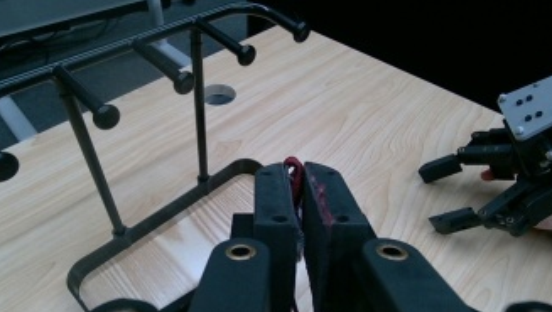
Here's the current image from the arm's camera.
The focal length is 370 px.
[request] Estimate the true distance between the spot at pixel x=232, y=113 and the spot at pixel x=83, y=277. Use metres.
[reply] 0.262
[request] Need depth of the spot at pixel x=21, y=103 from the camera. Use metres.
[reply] 1.440
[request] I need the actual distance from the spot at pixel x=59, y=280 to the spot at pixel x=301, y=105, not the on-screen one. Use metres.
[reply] 0.344
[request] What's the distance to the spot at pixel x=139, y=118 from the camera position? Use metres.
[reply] 0.453
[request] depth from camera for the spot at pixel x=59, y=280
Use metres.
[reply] 0.294
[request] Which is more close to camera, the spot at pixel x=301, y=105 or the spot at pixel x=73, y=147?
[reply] spot at pixel x=73, y=147
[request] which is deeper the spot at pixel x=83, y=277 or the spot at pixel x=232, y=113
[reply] spot at pixel x=232, y=113
